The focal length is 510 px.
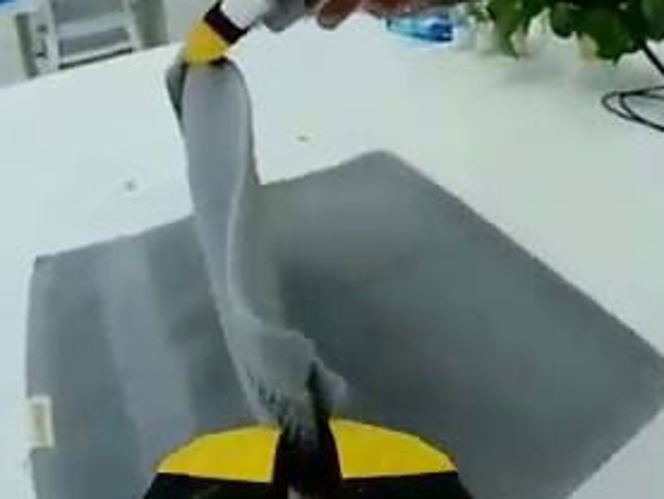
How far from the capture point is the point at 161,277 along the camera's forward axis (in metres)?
0.374

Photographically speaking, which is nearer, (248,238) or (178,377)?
(248,238)

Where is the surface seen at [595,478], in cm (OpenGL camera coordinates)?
(14.0, -12.7, -22.8)

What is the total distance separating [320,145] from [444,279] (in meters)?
0.257

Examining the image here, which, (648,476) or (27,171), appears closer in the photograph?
(648,476)

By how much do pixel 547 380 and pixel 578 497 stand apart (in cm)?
8.3

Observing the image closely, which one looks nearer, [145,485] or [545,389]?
[145,485]

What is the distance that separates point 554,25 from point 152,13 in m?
2.493

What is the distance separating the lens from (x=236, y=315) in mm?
149

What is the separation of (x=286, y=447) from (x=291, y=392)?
21mm

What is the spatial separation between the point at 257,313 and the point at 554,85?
0.765 metres

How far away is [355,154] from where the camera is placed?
0.540m

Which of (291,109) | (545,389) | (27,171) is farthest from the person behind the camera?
(291,109)

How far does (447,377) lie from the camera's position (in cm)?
29.4

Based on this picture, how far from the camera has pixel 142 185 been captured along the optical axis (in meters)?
0.491

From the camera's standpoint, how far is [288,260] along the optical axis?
393 millimetres

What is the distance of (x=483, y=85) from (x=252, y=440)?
743 mm

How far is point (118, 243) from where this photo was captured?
41.0 cm

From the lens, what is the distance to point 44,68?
239.3cm

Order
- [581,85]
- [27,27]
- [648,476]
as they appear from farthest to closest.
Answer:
[27,27] > [581,85] > [648,476]

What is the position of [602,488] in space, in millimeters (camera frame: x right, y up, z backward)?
(143, -131, -223)

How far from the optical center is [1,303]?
34.1 centimetres

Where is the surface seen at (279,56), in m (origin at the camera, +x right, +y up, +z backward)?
(-0.096, 0.347, -0.872)
